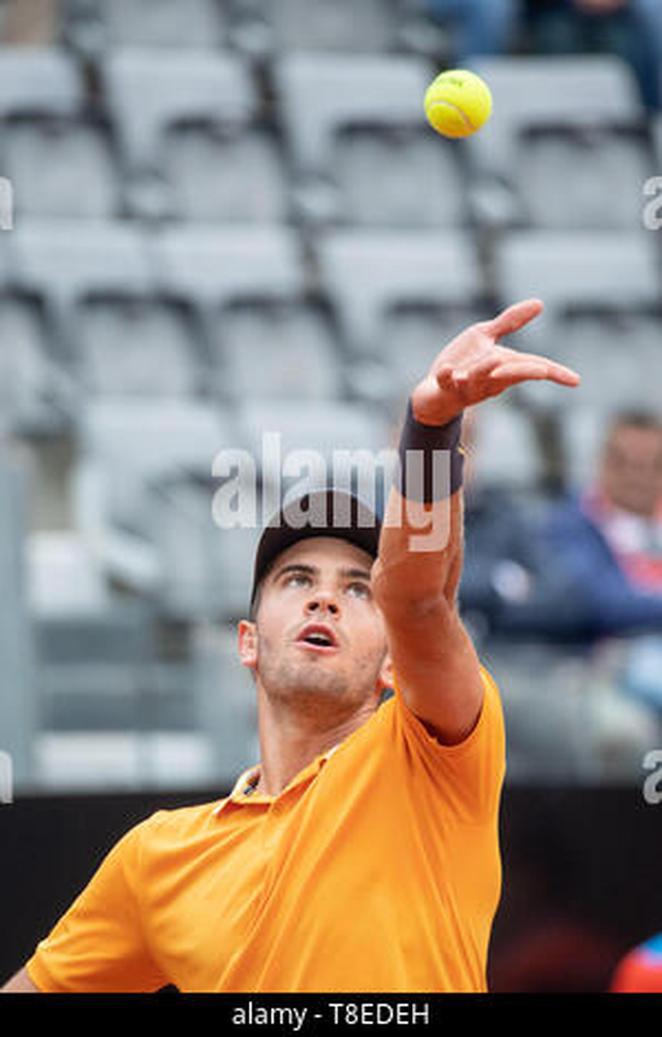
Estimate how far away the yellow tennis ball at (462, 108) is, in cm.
453.9
